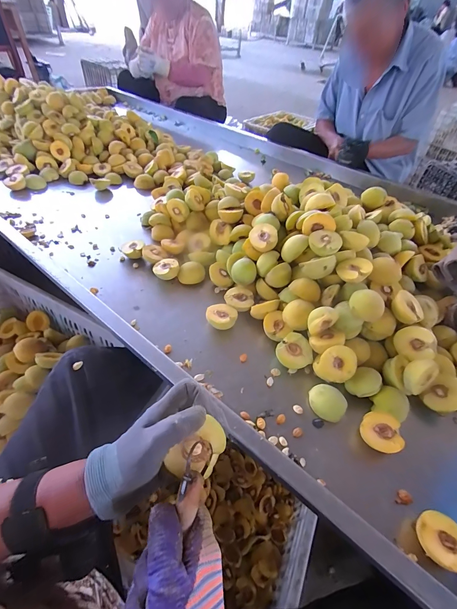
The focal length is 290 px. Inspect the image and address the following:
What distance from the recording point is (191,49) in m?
1.724

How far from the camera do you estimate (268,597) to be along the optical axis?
0.483 meters

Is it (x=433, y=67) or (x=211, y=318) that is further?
(x=433, y=67)

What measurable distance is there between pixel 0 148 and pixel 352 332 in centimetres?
126.2

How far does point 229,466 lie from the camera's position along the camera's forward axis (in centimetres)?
59.8

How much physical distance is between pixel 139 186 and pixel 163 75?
115.6 cm

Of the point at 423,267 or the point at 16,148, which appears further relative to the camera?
the point at 16,148

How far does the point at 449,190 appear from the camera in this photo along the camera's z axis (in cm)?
155.2

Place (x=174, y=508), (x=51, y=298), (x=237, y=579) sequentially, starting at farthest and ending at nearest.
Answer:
(x=51, y=298) → (x=237, y=579) → (x=174, y=508)

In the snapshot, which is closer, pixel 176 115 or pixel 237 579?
pixel 237 579

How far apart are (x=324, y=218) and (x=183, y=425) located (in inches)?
19.32

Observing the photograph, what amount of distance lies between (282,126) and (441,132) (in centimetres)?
118.4

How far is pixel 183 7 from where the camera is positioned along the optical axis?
5.586ft

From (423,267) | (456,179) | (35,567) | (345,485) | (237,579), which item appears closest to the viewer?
(35,567)

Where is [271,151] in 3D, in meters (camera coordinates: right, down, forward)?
(0.193, -0.686, 1.325)

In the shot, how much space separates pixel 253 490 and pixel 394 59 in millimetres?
1507

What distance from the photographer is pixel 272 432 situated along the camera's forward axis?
1.454ft

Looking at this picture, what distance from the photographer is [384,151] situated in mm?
1252

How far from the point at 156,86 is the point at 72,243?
5.160ft

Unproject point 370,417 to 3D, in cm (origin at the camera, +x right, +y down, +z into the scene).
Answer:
(22.2, 17.8, 45.9)

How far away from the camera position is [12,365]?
2.255 ft

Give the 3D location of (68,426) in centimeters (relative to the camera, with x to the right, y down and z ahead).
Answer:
(-24.1, 18.3, 43.5)

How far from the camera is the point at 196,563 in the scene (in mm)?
224
